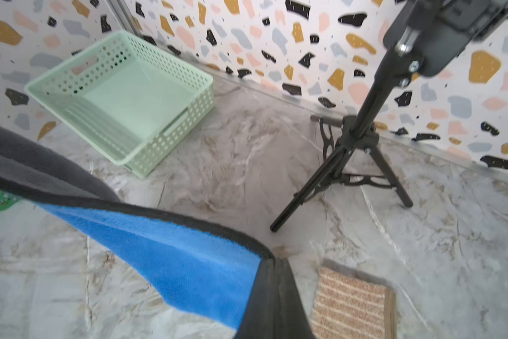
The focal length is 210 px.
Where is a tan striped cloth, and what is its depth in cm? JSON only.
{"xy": [355, 305], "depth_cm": 32.7}
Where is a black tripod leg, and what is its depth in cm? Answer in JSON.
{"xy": [332, 161], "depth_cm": 32.8}
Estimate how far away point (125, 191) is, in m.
0.431
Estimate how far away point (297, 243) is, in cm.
38.7
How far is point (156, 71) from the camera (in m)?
0.603
